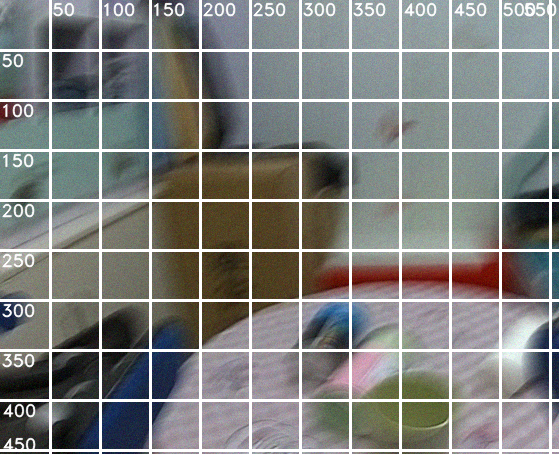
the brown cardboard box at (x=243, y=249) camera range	1.4 meters
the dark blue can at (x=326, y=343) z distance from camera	0.5 meters
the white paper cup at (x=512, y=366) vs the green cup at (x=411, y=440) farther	The white paper cup
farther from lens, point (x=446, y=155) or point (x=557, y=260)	Point (x=446, y=155)
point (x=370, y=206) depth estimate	2.0 meters
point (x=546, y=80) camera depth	1.6 meters
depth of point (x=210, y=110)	1.8 meters
